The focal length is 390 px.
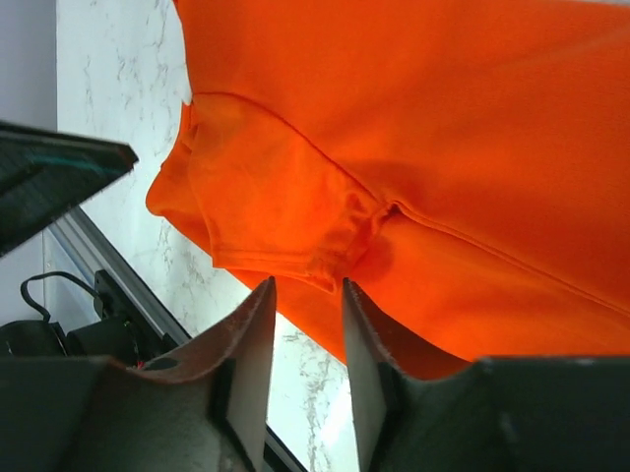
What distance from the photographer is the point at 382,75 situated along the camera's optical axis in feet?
0.61

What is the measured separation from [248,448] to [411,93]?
6.36 inches

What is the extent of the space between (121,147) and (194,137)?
0.280 ft

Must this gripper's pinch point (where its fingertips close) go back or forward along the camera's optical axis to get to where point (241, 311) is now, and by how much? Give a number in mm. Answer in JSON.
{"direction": "back", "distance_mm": 39}

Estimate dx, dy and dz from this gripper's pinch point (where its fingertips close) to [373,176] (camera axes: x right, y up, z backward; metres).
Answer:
(0.033, 0.051, -0.047)

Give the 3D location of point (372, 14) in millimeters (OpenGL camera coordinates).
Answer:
(29, 108, -186)

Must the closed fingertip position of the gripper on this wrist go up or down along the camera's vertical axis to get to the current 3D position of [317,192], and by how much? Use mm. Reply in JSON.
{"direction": "up", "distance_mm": 46}

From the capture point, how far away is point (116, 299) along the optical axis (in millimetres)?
463

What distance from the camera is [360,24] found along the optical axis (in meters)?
0.19

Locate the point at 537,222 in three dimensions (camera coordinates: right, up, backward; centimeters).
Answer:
(9.2, 0.6, -15.7)

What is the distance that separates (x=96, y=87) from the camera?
41.9 centimetres

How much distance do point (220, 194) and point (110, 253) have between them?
0.28 metres

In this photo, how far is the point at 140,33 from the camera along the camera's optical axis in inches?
13.50

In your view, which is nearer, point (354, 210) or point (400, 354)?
point (400, 354)

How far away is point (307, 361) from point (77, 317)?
0.50 metres

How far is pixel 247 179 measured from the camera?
256 millimetres

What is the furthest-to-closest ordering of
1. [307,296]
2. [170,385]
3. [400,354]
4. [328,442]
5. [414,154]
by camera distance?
[328,442] → [307,296] → [414,154] → [400,354] → [170,385]

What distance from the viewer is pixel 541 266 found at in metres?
0.16

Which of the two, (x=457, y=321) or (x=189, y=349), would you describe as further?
(x=457, y=321)

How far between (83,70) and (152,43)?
0.16 m

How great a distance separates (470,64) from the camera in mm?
162

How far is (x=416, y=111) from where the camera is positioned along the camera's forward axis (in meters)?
0.18

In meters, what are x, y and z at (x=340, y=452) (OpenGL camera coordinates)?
(0.020, -0.157, -0.277)

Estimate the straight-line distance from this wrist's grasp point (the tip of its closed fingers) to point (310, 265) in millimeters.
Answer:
73

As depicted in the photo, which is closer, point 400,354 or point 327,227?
point 400,354

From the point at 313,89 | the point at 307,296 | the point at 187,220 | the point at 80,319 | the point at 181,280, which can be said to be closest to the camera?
the point at 313,89

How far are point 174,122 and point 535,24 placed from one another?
279 mm
